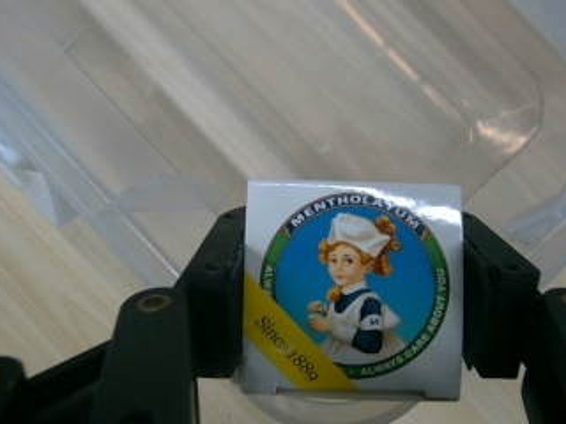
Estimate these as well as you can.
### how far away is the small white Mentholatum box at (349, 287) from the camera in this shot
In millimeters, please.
74

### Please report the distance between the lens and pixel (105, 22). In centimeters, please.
22.0

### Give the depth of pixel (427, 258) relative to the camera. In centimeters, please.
7.4

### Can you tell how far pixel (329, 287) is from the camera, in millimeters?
74

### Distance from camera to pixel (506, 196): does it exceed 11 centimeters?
yes

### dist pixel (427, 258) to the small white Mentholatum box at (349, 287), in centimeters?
1.6

